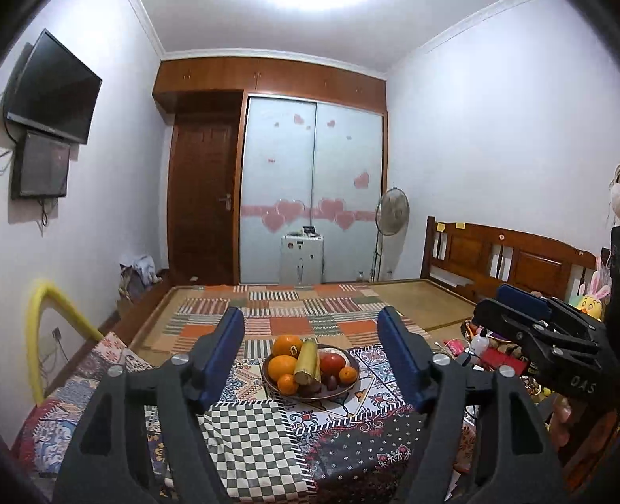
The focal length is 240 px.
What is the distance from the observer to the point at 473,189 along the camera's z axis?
1.362 metres

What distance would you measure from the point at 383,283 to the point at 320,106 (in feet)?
6.099

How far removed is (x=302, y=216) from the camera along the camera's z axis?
2.393m

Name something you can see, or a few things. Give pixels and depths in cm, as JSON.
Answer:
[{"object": "heart-stickered sliding wardrobe", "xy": [311, 191], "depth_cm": 236.7}, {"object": "wooden bed headboard", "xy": [509, 258], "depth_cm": 109.9}, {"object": "patchwork quilt", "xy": [272, 321], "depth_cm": 109.5}]

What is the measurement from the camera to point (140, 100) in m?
1.519

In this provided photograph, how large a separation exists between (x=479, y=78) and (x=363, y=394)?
1973mm

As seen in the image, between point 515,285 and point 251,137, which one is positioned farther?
point 251,137

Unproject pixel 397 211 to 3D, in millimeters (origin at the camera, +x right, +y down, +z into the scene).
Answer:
(772, -357, 2027)

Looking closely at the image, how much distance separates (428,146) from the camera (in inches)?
70.02

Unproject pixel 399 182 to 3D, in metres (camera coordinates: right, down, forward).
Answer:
(0.906, -0.697, 2.273)

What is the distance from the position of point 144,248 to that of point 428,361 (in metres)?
2.720

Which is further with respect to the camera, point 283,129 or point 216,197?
point 216,197

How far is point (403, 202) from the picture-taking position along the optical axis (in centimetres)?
203.7

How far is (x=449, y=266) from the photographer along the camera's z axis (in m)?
1.593

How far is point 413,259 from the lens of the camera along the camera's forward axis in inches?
82.23

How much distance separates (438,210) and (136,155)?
8.998 ft

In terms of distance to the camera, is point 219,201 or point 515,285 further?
point 219,201

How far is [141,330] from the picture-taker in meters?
0.828
